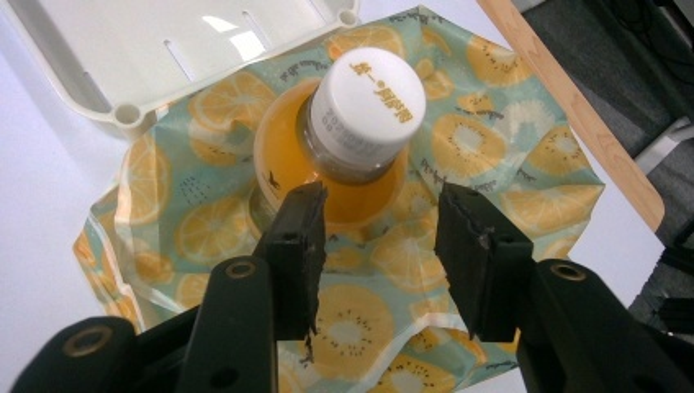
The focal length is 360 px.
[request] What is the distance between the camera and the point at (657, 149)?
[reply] About 123.2 cm
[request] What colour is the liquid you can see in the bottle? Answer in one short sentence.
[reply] The liquid in the bottle is orange.
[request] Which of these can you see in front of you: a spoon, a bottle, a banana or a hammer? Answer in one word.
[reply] Bottle
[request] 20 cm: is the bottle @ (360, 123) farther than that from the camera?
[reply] No
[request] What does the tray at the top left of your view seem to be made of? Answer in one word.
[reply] Plastic
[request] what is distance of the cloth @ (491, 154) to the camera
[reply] About 21.9 cm
